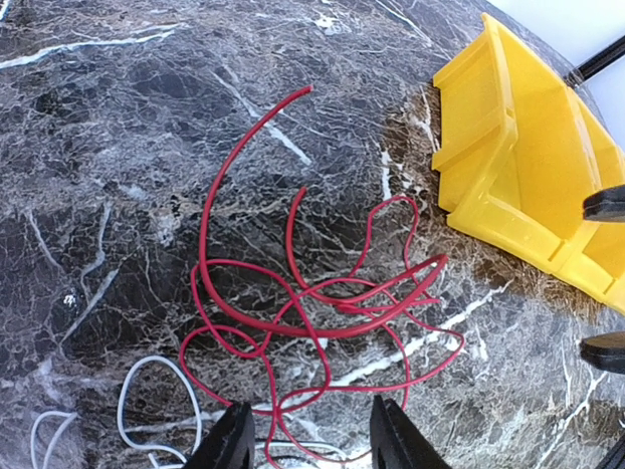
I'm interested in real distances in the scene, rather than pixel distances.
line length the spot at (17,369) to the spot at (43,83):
160 mm.
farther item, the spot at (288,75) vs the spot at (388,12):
The spot at (388,12).
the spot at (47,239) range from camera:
133 mm.
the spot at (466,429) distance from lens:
190 mm.
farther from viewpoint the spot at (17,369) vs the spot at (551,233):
The spot at (551,233).
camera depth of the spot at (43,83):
149 mm.
